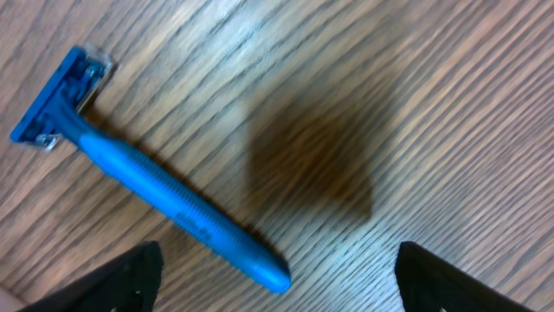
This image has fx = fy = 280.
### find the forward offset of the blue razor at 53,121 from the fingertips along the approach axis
0.020m.

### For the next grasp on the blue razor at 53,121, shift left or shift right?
Left.

